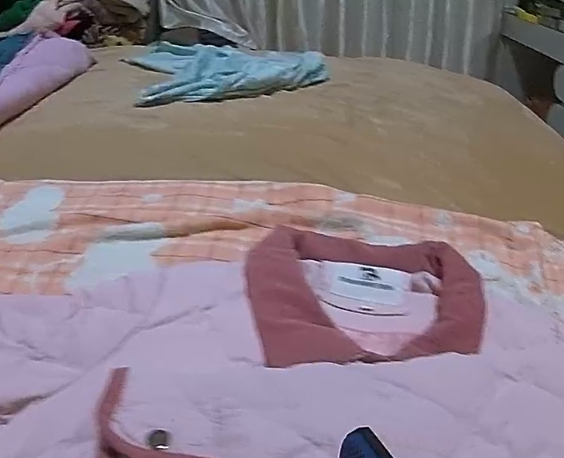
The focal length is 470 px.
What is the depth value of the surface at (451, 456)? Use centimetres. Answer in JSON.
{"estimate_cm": 25.2}
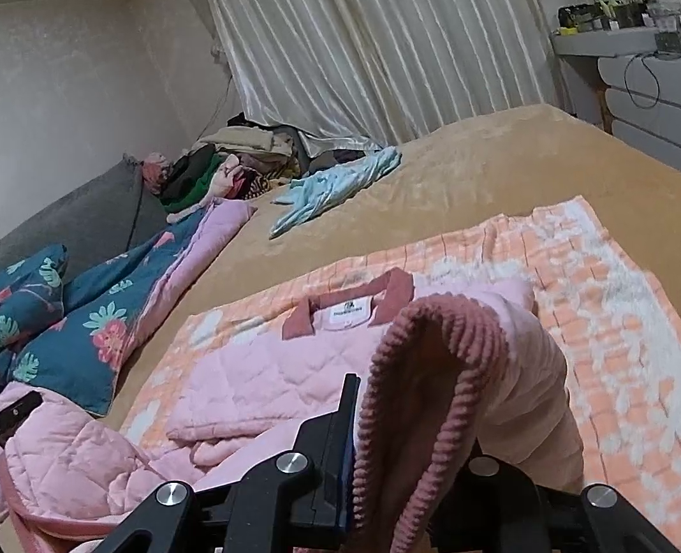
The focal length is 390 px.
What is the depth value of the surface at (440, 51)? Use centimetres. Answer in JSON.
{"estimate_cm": 232.2}
